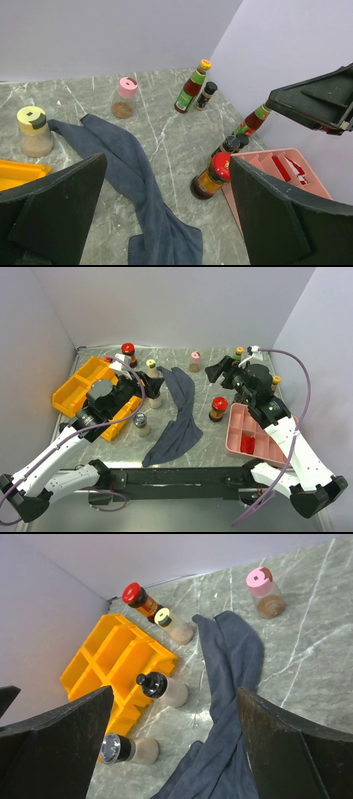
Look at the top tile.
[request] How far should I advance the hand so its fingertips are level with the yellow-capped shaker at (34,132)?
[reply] 18.0 cm
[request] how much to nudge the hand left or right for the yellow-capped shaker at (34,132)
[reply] 26.9 cm to the left
